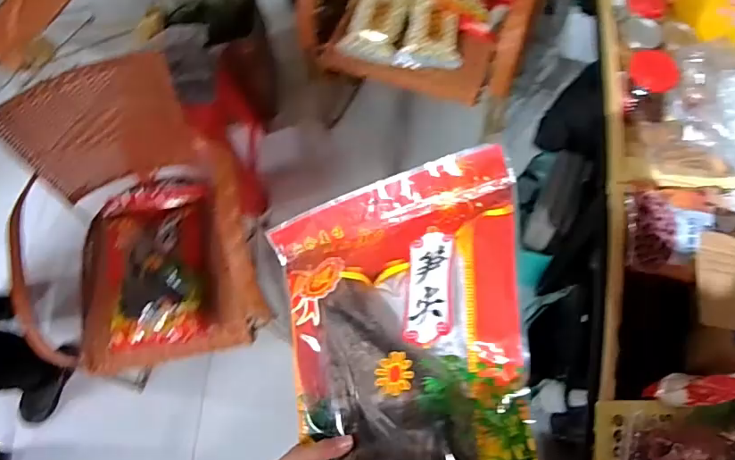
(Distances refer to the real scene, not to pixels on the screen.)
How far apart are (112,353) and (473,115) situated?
1.314m

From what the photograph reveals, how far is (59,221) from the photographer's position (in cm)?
159.0

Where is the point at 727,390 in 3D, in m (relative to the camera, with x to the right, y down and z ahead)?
(0.533, 0.218, 0.657)

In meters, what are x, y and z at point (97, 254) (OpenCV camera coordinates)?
(-0.627, 0.035, 1.162)

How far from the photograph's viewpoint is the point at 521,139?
1.668 meters

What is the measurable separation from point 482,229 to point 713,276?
425mm

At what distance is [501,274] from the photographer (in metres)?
0.437

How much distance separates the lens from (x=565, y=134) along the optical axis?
1.646 metres

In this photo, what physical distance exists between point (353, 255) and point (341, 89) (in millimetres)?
1352

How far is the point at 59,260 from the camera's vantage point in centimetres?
158.4

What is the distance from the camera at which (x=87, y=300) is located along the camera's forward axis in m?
1.144

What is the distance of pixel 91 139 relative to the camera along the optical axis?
3.311ft

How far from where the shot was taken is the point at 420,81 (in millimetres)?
1444

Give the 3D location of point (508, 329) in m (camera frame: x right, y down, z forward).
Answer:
(0.111, 0.076, 0.414)

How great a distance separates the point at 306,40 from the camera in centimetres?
138.0

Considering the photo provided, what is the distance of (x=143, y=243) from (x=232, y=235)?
0.264m
